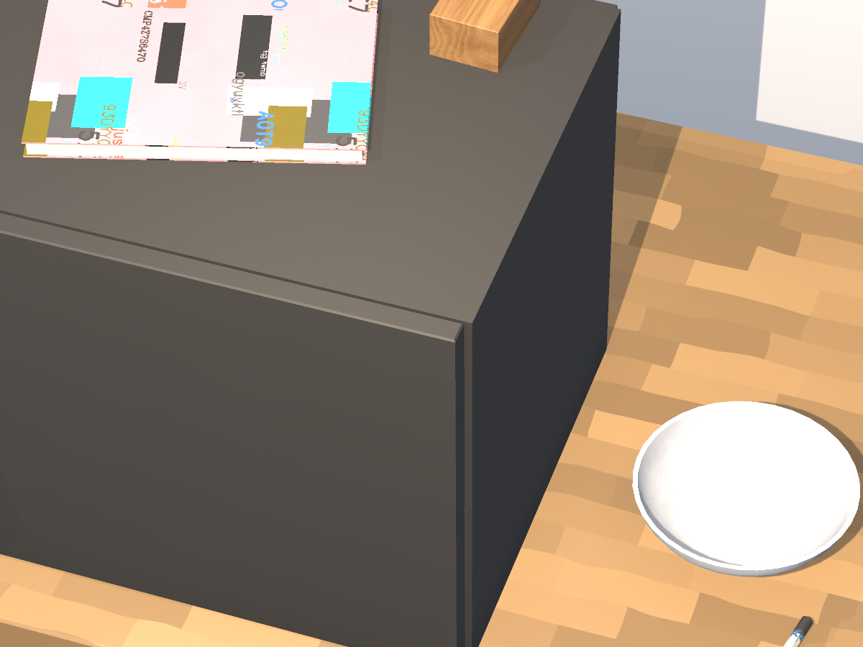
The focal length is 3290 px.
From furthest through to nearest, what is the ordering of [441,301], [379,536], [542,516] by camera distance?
[542,516] > [379,536] > [441,301]

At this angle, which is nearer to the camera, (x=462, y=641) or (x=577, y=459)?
(x=462, y=641)

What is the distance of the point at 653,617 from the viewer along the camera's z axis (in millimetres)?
1895

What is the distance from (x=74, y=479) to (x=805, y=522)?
1.415 feet

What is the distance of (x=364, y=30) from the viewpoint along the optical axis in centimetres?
182.5

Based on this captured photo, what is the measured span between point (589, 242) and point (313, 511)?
0.246 m

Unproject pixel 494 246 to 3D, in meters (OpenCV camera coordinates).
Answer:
(0.033, -0.040, 1.718)

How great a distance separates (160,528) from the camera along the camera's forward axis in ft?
6.104

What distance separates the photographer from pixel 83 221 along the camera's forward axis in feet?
5.692

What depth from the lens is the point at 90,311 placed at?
5.741ft

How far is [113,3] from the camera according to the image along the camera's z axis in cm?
184.3

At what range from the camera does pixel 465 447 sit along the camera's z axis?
5.731 ft

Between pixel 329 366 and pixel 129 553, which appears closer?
pixel 329 366

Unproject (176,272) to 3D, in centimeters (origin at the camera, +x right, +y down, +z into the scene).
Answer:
(-13.2, -2.7, 170.7)

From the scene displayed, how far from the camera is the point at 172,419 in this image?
1.790 metres

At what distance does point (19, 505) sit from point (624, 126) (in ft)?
1.739

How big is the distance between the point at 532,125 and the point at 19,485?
365mm
